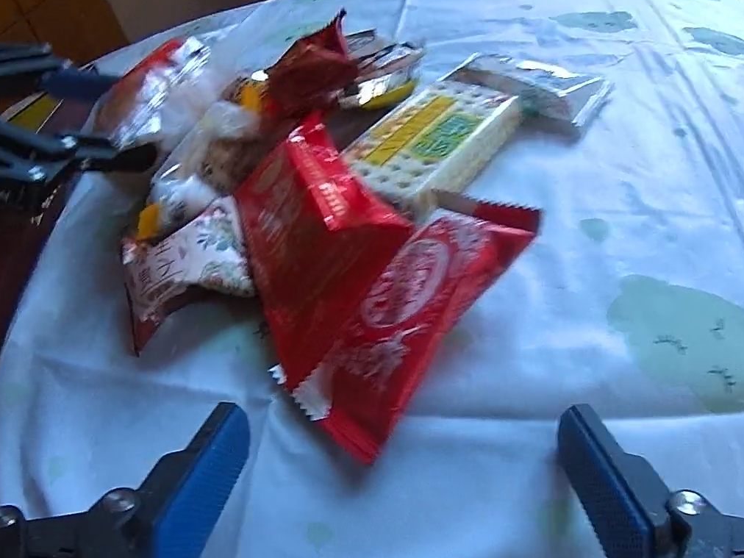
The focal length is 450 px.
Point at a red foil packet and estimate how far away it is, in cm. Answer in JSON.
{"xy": [367, 381], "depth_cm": 12.8}
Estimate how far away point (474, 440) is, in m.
0.123
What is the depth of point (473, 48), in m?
0.262
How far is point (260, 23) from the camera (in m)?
0.369
